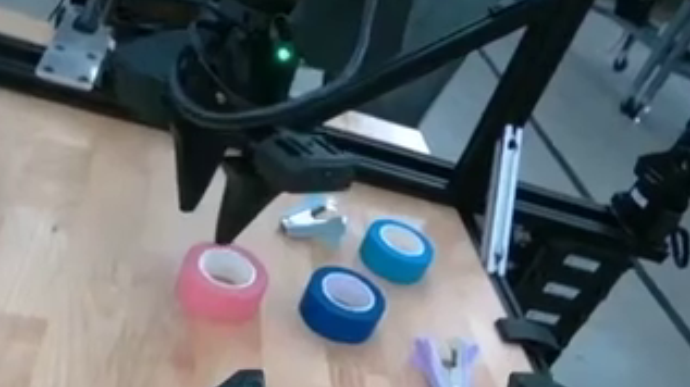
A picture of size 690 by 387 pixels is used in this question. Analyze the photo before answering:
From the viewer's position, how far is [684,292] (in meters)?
2.971

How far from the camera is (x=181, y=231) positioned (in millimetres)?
550

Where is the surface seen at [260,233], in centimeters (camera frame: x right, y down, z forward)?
(-7.2, 3.4, 58.9)

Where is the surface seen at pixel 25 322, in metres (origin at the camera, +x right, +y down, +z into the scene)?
(-0.194, 0.078, 0.413)

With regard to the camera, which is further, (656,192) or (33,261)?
(656,192)

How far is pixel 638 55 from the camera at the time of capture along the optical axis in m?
5.313

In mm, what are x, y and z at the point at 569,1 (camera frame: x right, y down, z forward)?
(201, -172, 664)

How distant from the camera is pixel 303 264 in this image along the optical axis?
22.66 inches

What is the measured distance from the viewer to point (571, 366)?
2214 millimetres

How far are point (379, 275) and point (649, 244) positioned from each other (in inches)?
15.91

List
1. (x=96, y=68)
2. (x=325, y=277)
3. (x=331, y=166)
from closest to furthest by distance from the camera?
(x=331, y=166) < (x=325, y=277) < (x=96, y=68)

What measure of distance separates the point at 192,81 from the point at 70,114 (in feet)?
0.989

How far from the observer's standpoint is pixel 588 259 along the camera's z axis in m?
0.826

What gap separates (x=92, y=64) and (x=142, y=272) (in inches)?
10.71

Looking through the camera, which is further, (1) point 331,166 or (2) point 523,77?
(2) point 523,77

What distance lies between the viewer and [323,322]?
0.504m

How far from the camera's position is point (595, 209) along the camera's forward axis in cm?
86.1

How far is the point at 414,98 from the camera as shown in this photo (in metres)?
1.188

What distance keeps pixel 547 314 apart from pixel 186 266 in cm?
52.1

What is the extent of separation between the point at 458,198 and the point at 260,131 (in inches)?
15.92

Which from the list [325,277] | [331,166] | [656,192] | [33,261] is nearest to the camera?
[331,166]

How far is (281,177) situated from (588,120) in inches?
165.60
